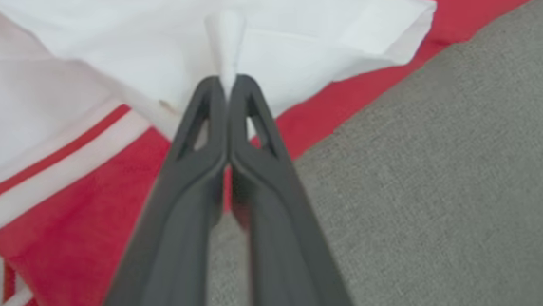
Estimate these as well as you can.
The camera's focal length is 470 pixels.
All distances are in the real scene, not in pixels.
**Question:** how far the point at (33, 30) from the point at (56, 143)
A rough figure will do.
**Answer:** 3 cm

**Question:** How much distance separates the camera from the point at (33, 30)?
A) 13 cm B) 21 cm
**Answer:** A)

**Question:** In this picture, how far from the camera is the point at (48, 82)?
A) 14 cm B) 23 cm C) 38 cm
**Answer:** A)

**Question:** What distance is there between the point at (48, 82) and the point at (97, 192)?
A) 4 cm B) 2 cm
**Answer:** A)

**Question:** What's the depth of the point at (121, 210) in this frame?
A) 26 cm B) 14 cm C) 8 cm D) 48 cm
**Answer:** B)

